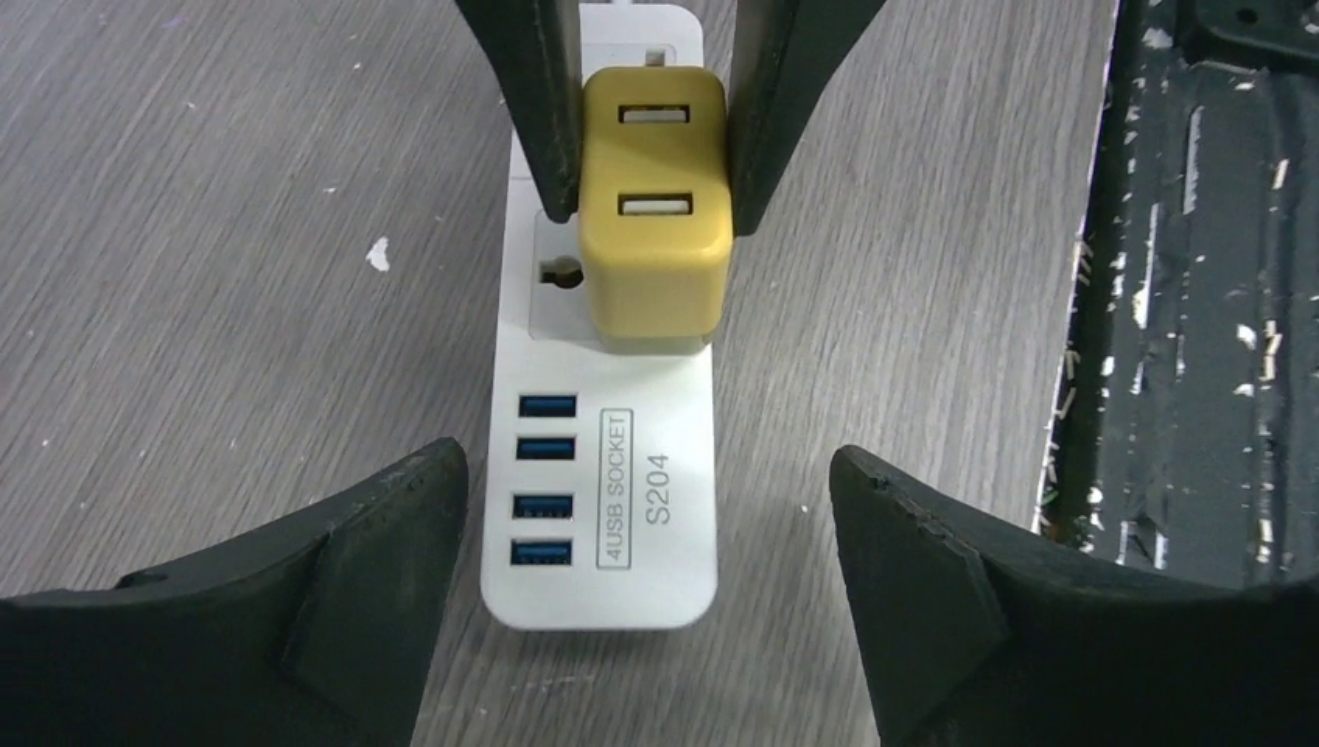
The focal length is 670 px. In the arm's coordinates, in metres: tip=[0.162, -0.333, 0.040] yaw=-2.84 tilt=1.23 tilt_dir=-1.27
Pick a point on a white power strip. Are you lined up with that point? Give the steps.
White power strip: pixel (598, 540)
Spot straight below the gripper: (647, 458)
Gap right in the picture ≈ -0.010 m
Gap up in the picture ≈ -0.018 m
Picture right, in the arm's axes = (cos(yaw), sin(yaw)) = (cos(-2.84), sin(-2.84)) = (-0.955, -0.297)
Picture up, in the arm's axes = (-sin(yaw), cos(yaw)) = (0.297, -0.955)
Move = gap right × picture right + gap up × picture up = -0.010 × (-0.955, -0.297) + (-0.018) × (0.297, -0.955) = (0.004, 0.020) m
Goal = tip + move = (0.162, -0.333) + (0.004, 0.020) = (0.166, -0.313) m
Distance to move = √(0.004² + 0.020²) = 0.02040 m
Lined up (within 0.02 m)? 0.02040 ≥ 0.02, so no
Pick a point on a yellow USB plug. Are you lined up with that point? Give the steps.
Yellow USB plug: pixel (657, 198)
Spot straight below the gripper: (647, 458)
Gap right in the picture ≈ 0.004 m
Gap up in the picture ≈ 0.032 m
Picture right, in the arm's axes = (cos(yaw), sin(yaw)) = (cos(-2.84), sin(-2.84)) = (-0.955, -0.297)
Picture up, in the arm's axes = (-sin(yaw), cos(yaw)) = (0.297, -0.955)
Move = gap right × picture right + gap up × picture up = 0.004 × (-0.955, -0.297) + 0.032 × (0.297, -0.955) = (0.006, -0.032) m
Goal = tip + move = (0.162, -0.333) + (0.006, -0.032) = (0.168, -0.365) m
Distance to move = √(0.006² + (-0.032)²) = 0.033 m
Lined up (within 0.02 m)? 0.033 ≥ 0.02, so no
